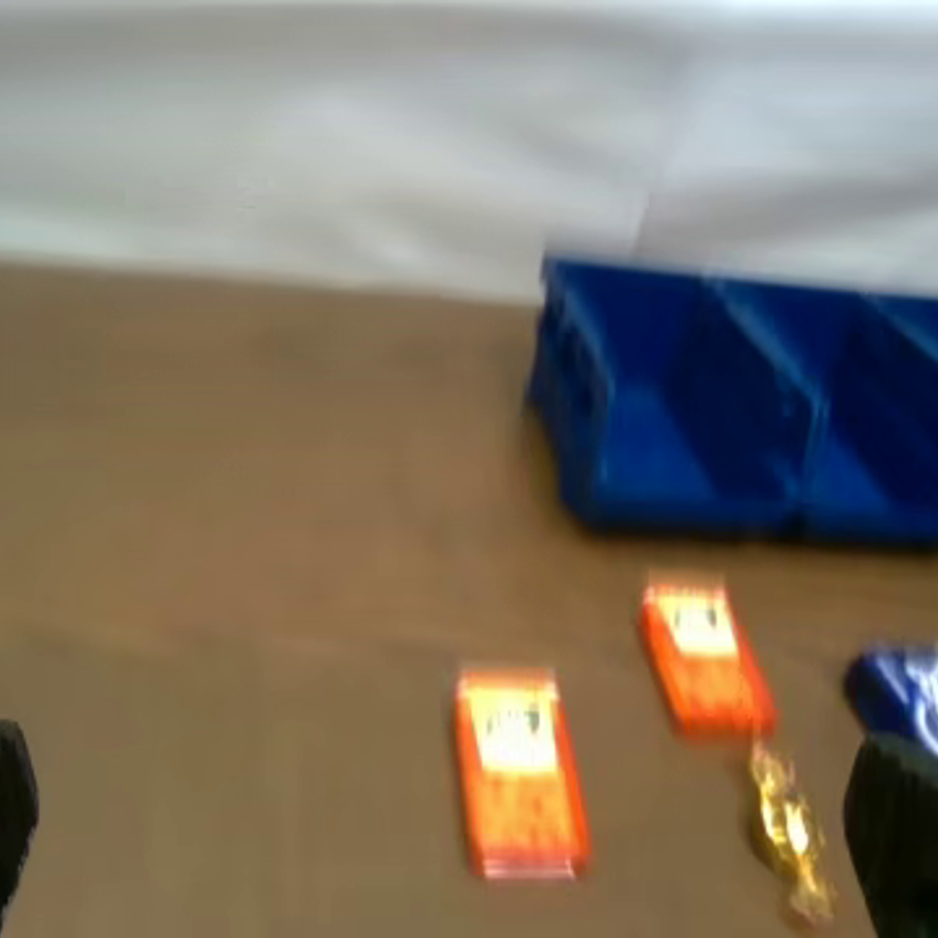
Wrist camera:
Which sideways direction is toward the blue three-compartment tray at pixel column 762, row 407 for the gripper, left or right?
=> Right.
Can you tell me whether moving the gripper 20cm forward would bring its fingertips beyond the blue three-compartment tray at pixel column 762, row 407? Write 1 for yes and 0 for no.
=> 0
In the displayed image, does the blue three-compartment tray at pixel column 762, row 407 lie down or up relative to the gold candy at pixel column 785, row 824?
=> Up.
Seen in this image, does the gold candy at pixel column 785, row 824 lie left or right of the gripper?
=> Right.
